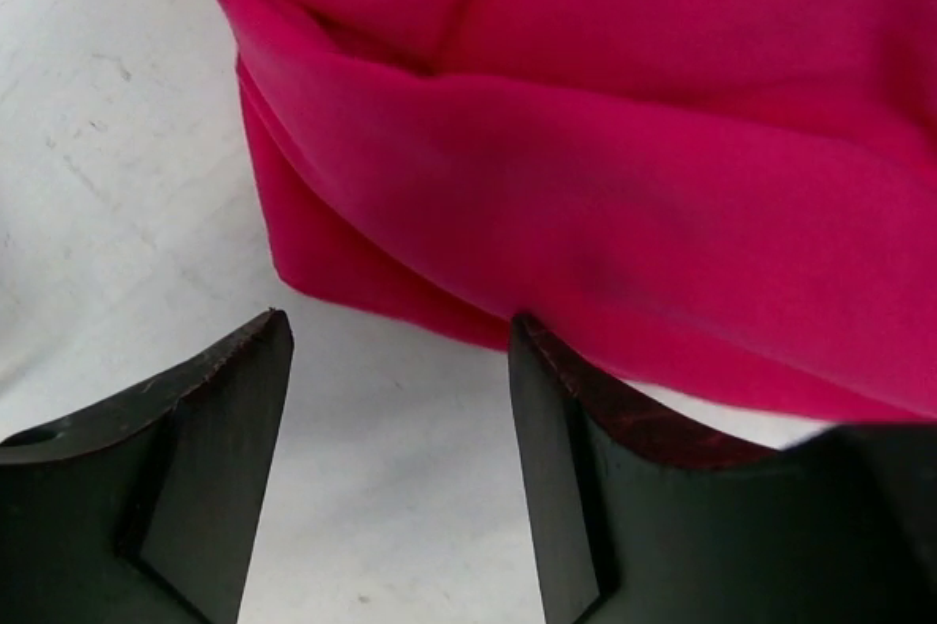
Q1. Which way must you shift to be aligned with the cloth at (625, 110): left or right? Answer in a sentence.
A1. Aligning the TCP with the cloth at (625, 110) requires a shift to the right.

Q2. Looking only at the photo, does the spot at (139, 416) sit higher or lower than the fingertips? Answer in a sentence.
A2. The spot at (139, 416) is lower in the photo.

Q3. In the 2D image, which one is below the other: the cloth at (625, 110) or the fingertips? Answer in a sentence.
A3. In the 2D image, the fingertips are below the cloth at (625, 110).

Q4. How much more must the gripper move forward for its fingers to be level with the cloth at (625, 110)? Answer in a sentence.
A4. Moving straight along its axis, the tool tip reaches the level of the cloth at (625, 110) after 2 cm.

